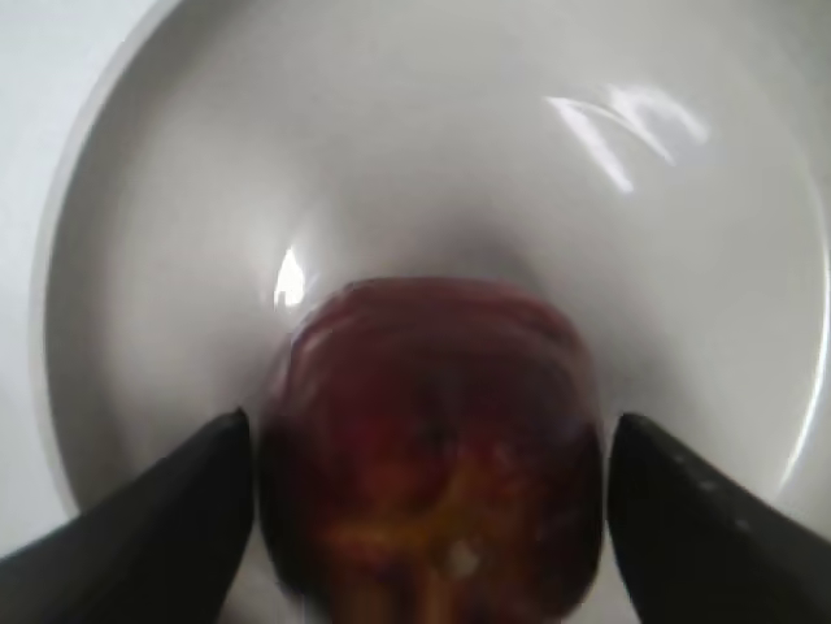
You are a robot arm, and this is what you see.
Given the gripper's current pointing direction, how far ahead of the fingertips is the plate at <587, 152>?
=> 0.05 m.
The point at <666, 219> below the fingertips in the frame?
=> No.
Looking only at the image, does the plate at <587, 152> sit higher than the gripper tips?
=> Yes.
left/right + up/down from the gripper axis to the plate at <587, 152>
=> Right 0.04 m, up 0.05 m.
